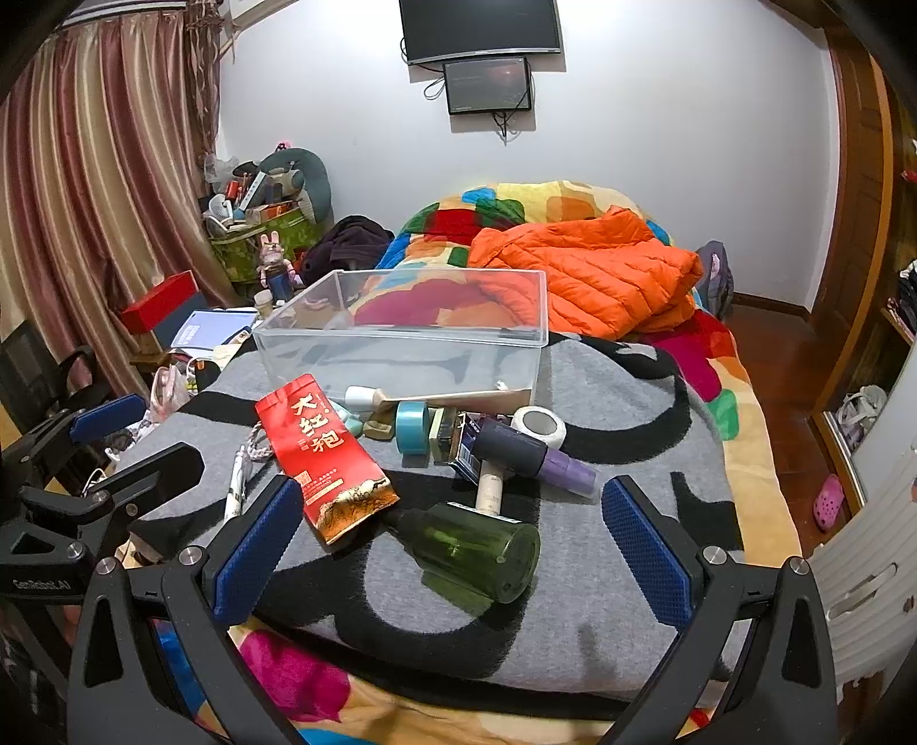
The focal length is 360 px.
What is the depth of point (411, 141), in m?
1.528
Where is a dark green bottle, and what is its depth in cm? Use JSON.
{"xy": [488, 555], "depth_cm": 14.1}
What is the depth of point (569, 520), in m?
0.203
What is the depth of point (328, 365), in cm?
29.9
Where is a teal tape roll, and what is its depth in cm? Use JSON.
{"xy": [412, 420], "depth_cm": 24.0}
